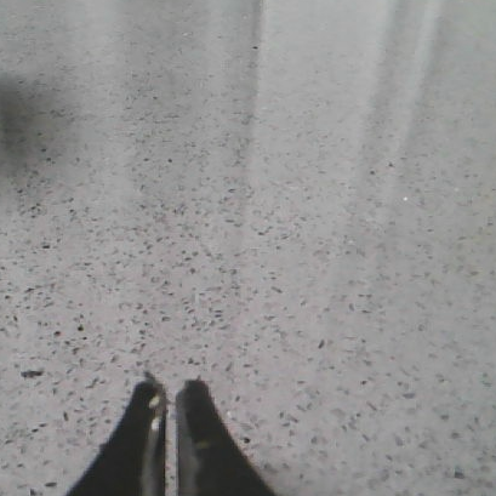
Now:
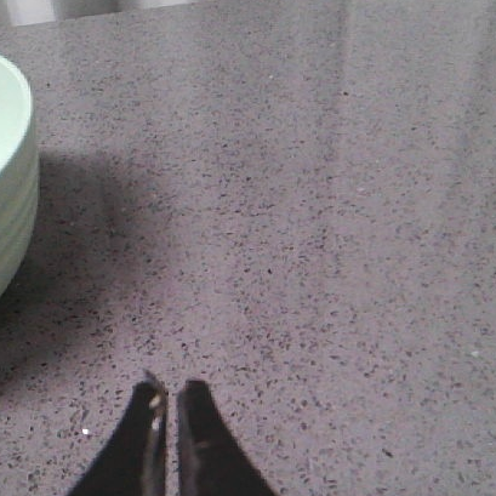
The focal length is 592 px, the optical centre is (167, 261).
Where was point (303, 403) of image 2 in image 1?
[194, 253]
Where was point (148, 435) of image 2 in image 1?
on the gripper
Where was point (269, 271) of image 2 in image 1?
[170, 160]
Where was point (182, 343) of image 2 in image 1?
[71, 209]
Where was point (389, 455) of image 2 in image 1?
[280, 290]
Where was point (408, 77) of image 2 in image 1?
[313, 39]
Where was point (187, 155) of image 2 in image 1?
[95, 80]
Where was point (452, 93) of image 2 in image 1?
[354, 51]
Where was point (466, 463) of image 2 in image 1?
[357, 296]
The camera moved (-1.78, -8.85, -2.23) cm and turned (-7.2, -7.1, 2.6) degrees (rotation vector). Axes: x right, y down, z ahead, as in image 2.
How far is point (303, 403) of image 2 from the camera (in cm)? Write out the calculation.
In image 1: (194, 253)
Lens distortion: small
Corrected for the turn = (194, 253) rotated by (7.2, 7.1, -2.6) degrees = (267, 174)
Shift in y = 174 - 403 = -229 px
Pixels from centre = 174 - 261 = -87 px
Depth = (focal length * move down - pixels from centre * move ahead) / shift = (592 * (-8.85) - (-87) * (-2.23)) / (-229) = (-5239.2 - 194.01) / (-229) = -5433.21 / (-229) = 23.7 cm
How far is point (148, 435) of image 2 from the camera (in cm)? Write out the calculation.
In image 1: it moves with the camera, so can't triangulate
Estimated depth ≈ 9.0 cm
